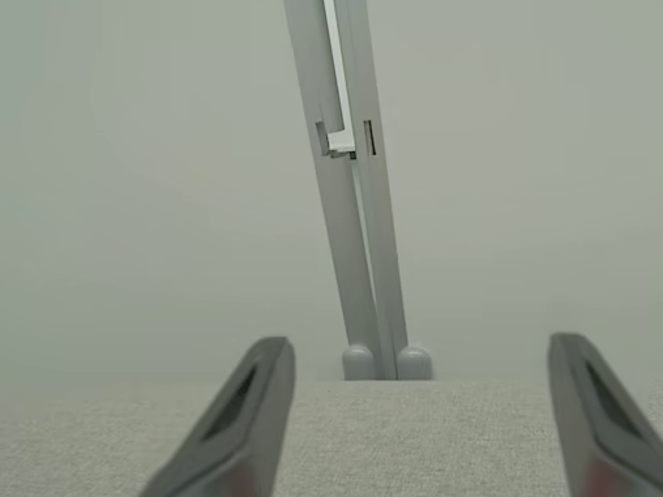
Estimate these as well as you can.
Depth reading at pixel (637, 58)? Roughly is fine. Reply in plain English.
It's roughly 574 mm from the lens.

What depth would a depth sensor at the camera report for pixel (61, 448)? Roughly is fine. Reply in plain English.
Roughly 423 mm from the viewpoint.

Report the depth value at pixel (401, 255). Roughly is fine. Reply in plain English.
Depth: 711 mm.

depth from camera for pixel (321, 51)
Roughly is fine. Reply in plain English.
About 669 mm.

